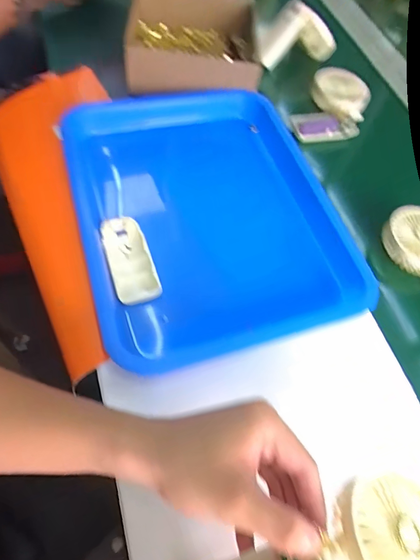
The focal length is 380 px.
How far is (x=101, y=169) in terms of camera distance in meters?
0.560

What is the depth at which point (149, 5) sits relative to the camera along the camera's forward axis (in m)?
0.638

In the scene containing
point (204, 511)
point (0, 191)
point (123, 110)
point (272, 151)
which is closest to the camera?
point (204, 511)

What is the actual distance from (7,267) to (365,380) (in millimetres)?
1046

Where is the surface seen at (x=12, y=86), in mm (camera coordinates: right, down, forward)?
(-306, -299, 587)

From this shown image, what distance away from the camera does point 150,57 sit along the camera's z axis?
0.524 meters

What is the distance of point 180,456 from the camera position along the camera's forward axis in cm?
24.5

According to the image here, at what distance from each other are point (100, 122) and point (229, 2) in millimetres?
331

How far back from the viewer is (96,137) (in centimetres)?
52.8

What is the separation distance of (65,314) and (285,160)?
16.96 inches

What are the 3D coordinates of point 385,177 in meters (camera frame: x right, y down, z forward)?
(0.614, -0.358, 1.327)

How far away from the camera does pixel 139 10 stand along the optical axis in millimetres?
639

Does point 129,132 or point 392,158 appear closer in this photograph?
point 129,132

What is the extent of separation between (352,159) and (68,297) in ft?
3.681

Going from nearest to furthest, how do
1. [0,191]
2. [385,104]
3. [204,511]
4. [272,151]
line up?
[204,511] → [272,151] → [0,191] → [385,104]

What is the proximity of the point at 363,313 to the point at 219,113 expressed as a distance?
1.181 feet

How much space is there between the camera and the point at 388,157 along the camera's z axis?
128.4cm

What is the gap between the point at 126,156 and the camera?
1.851 ft

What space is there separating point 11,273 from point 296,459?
109.0 centimetres

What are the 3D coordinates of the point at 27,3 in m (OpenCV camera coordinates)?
(-0.298, -0.451, 0.619)

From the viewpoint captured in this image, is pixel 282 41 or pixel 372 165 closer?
pixel 282 41

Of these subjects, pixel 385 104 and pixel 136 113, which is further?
pixel 385 104

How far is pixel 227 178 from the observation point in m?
0.625
